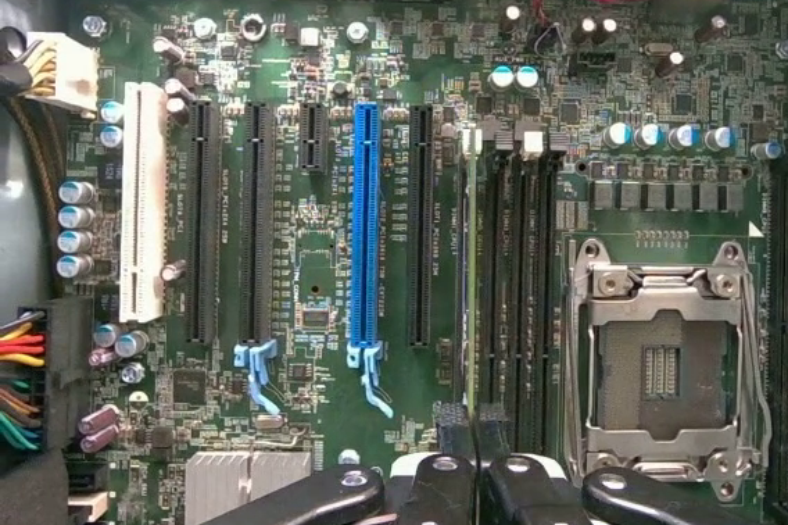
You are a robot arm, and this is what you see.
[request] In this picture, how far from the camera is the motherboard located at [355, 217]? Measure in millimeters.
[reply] 204 millimeters
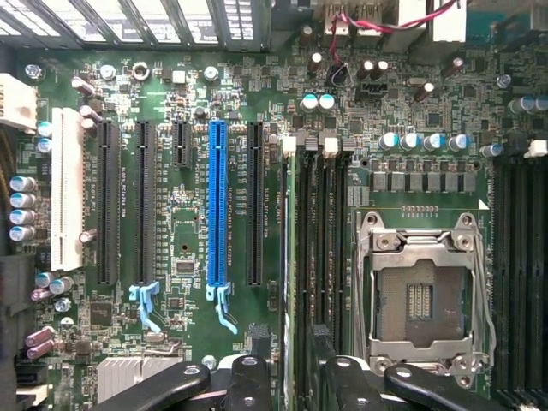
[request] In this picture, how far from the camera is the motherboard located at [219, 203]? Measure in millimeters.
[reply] 188 millimeters
